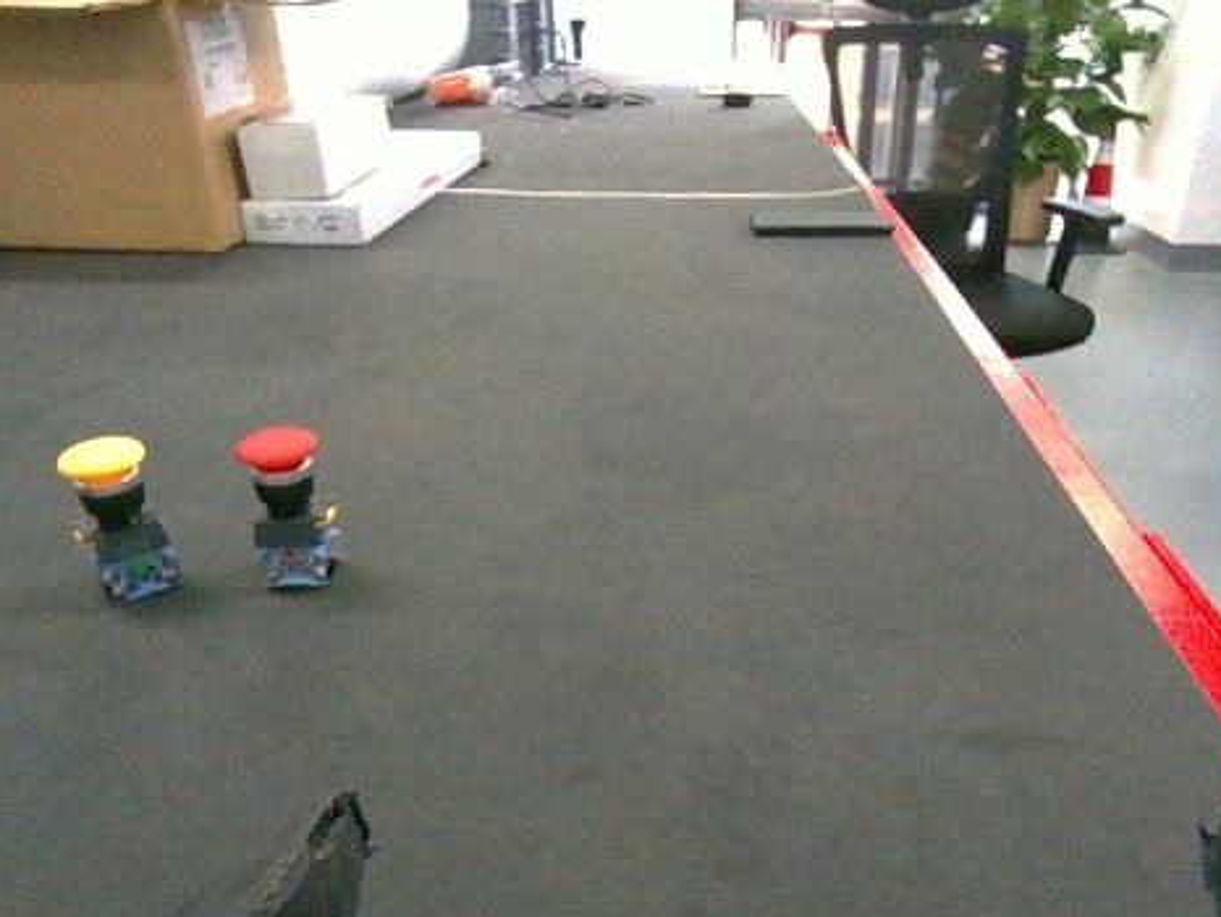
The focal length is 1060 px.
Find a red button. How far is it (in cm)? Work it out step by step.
Position in the image: (273, 449)
Edges: (237, 449), (318, 449)
Size in pixels = 318 - 237 = 81 px
Actual size ≈ 3.8 cm
Depth = focal length × actual size / size in pixels = 1060 × 3.8 / 81 = 49.7 cm
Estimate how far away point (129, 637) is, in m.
0.51
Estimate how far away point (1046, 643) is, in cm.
51.5
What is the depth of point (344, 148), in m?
1.22
